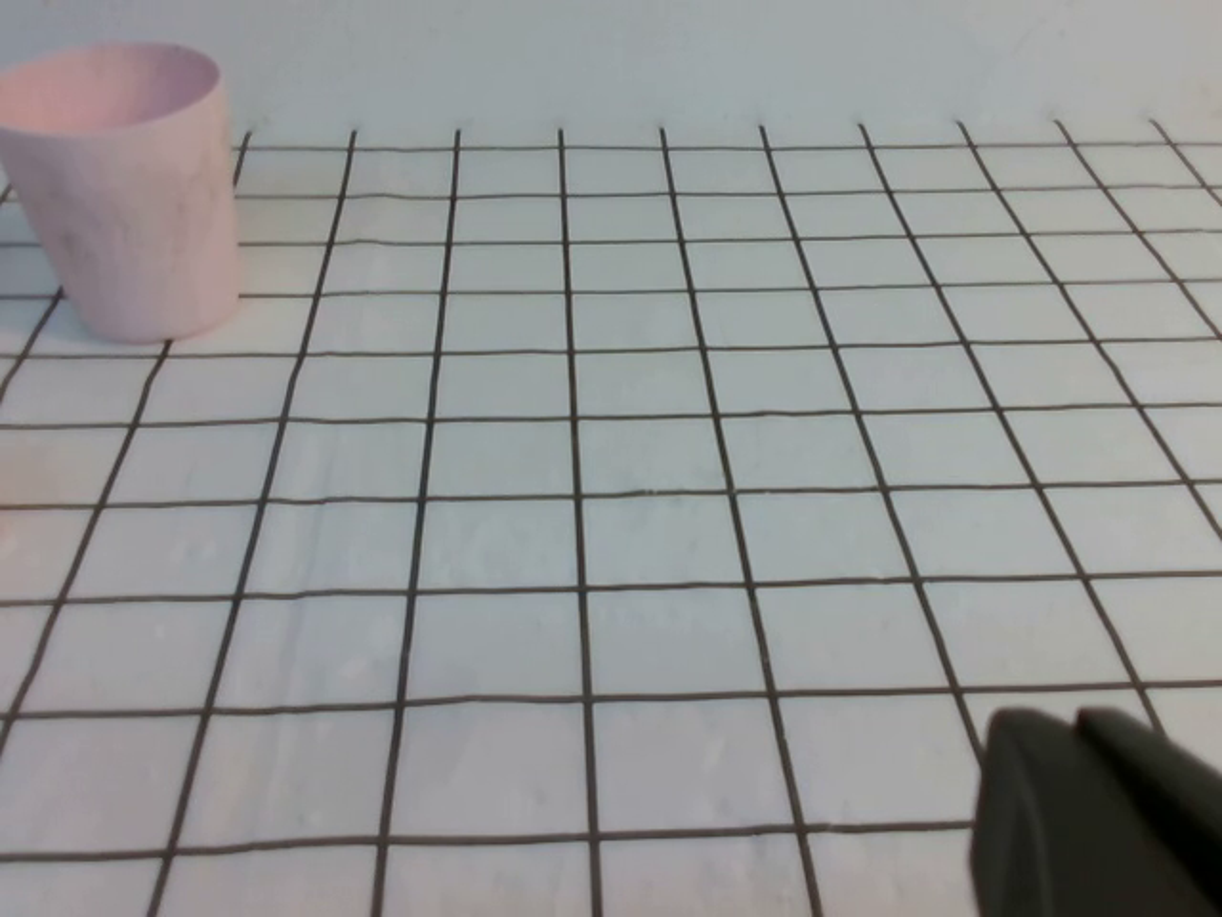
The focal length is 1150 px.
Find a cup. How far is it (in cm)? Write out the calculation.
Location: (159, 170)
Opposite edges: (106, 44), (130, 341)
Size in the image = √((130 - 106)² + (341 - 44)²) = 298 px
Actual size ≈ 10.8 cm
Distance = focal length · actual size / size in the image = 1150 · 10.8 / 298 = 41.7 cm
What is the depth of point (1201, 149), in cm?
57.6
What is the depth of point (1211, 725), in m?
0.321
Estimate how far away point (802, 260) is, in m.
0.496
